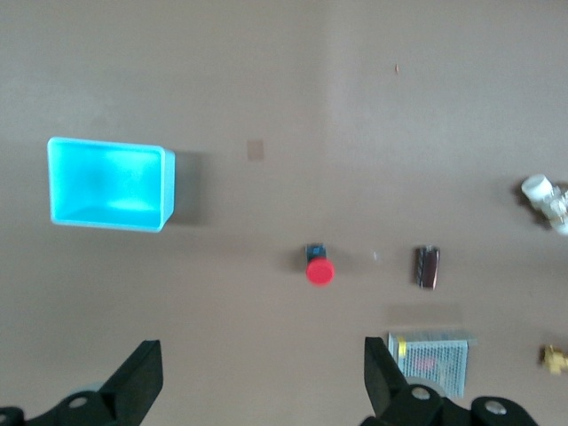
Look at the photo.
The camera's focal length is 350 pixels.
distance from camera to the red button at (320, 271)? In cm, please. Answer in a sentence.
The distance between the lens and the red button at (320, 271) is 47.5 centimeters.

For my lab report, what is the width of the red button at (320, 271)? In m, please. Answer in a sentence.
From the image, the width of the red button at (320, 271) is estimated at 0.038 meters.

